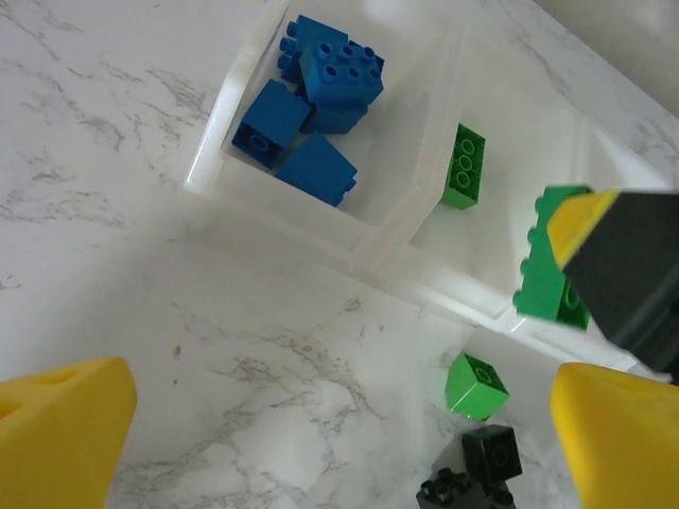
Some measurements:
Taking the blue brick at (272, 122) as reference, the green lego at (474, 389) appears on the right side in the photo.
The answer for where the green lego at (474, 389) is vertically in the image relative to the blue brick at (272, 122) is down.
